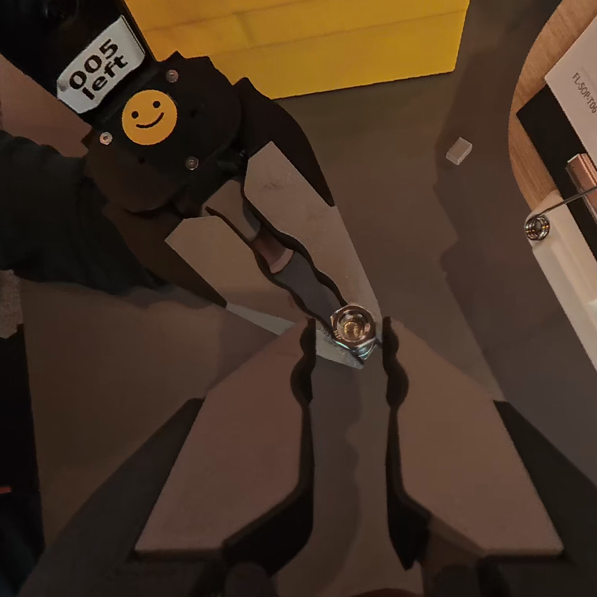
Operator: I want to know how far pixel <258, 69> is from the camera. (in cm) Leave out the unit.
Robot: 32.1
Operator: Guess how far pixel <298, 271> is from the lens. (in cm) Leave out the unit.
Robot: 30.5
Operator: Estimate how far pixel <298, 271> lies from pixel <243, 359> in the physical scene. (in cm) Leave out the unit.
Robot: 7.6
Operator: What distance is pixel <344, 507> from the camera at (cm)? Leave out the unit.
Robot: 24.5
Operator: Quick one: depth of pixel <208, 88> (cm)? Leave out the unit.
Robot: 19.9
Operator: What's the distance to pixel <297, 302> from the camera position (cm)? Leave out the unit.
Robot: 17.5
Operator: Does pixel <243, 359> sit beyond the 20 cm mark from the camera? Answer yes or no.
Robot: yes
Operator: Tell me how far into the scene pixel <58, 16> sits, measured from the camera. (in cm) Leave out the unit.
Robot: 15.5
